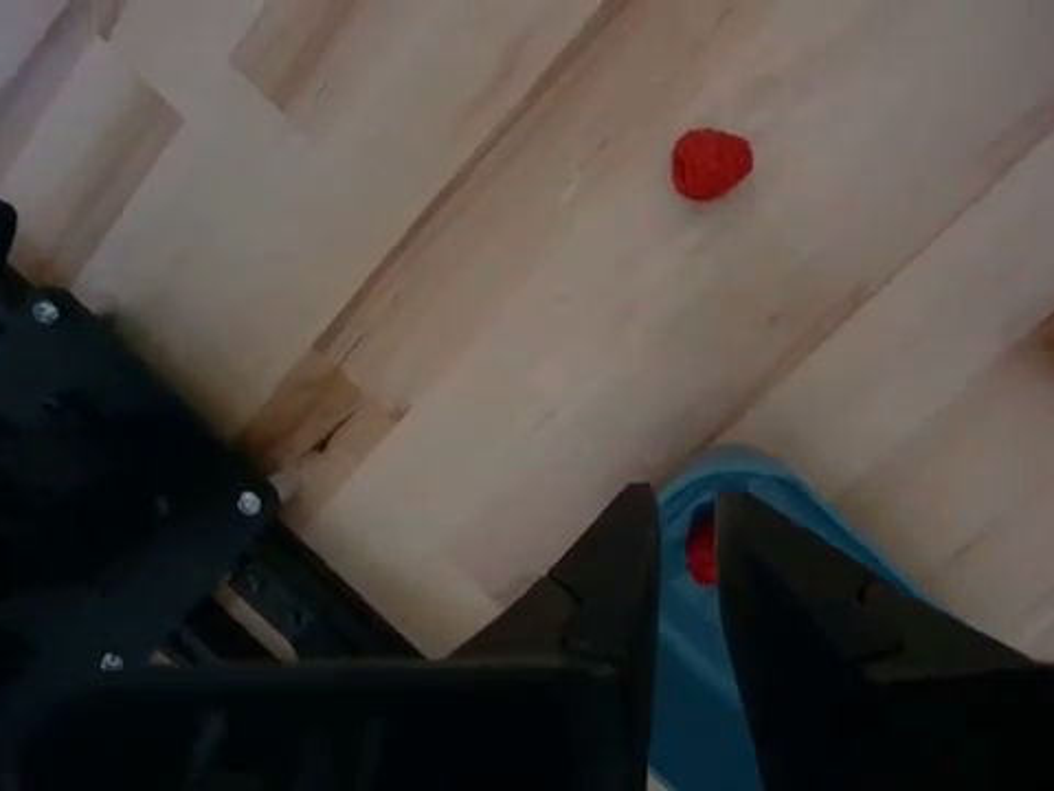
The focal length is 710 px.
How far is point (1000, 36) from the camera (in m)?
0.227
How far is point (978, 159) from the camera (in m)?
0.235
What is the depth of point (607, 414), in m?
0.273
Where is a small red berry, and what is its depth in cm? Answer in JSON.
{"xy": [714, 161], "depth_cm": 23.2}
